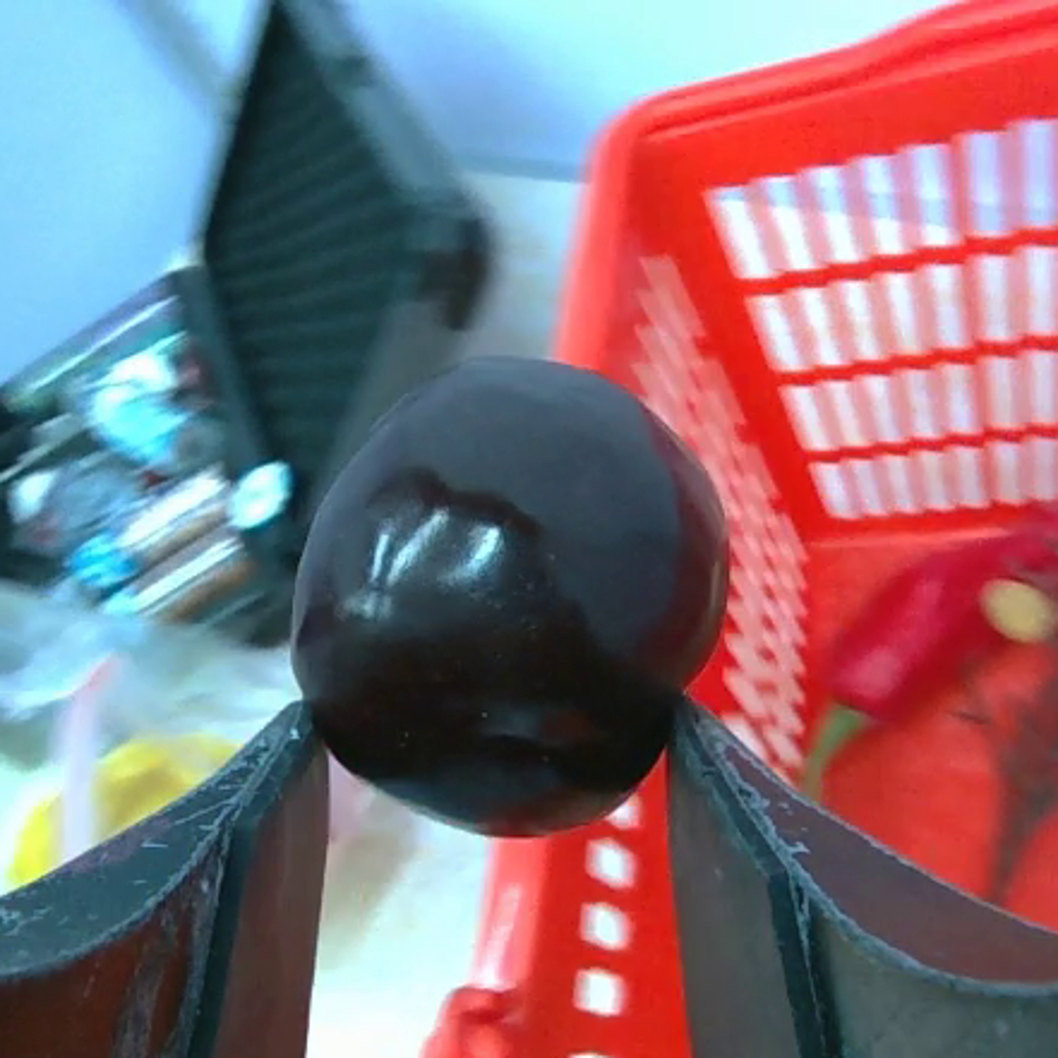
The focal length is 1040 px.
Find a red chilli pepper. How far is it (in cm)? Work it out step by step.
Position in the image: (917, 636)
Edge pixels: (900, 572), (972, 661)
Size in the image = √((972 − 900)² + (661 − 572)²) = 114 px
Actual size ≈ 4.9 cm
Distance = focal length × actual size / size in the image = 1040 × 4.9 / 114 = 44.7 cm
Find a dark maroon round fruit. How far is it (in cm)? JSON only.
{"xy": [507, 600], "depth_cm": 11.9}
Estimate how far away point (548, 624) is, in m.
0.120
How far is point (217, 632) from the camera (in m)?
0.579
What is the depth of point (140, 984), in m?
0.067
